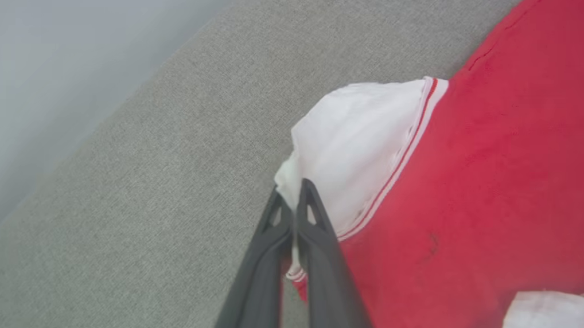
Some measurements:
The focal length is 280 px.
Operator: Check whether the distance from the camera to the spot at pixel (x=579, y=82) is below 42 cm. Yes or no?
Robot: yes
Operator: Say the depth of the spot at pixel (x=108, y=186).
Robot: about 25.5 cm
Operator: distance the spot at pixel (x=108, y=186) and the spot at pixel (x=495, y=65)
Robot: about 35.4 cm
